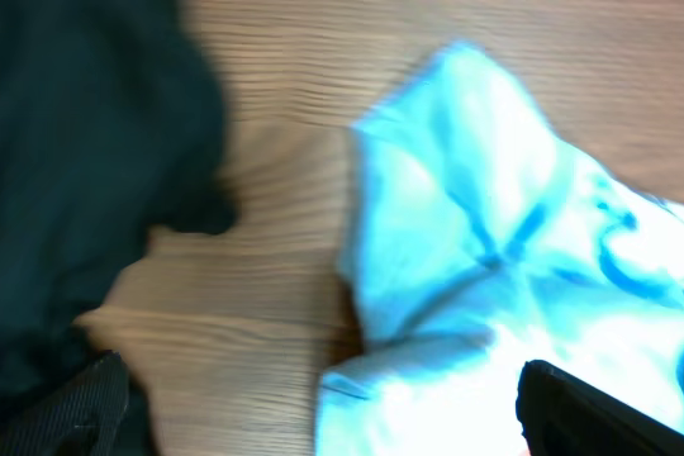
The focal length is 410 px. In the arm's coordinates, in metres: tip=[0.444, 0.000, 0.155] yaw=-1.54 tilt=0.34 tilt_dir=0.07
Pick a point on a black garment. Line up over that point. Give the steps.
Black garment: pixel (71, 113)
Spot straight below the gripper: (326, 252)
Gap right in the picture ≈ -0.138 m
Gap up in the picture ≈ 0.079 m
Picture right, in the arm's axes = (cos(yaw), sin(yaw)) = (cos(-1.54), sin(-1.54)) = (0.031, -1.000)
Picture up, in the arm's axes = (-sin(yaw), cos(yaw)) = (1.000, 0.031)
Move = gap right * picture right + gap up * picture up = -0.138 * (0.031, -1.000) + 0.079 * (1.000, 0.031) = (0.075, 0.140) m
Goal = tip + move = (0.444, 0.000) + (0.075, 0.140) = (0.519, 0.140) m
Length of the move = sqrt(0.075^2 + 0.140^2) = 0.159 m
Lined up before moving (within 0.02 m)? 0.159 >= 0.02, so no
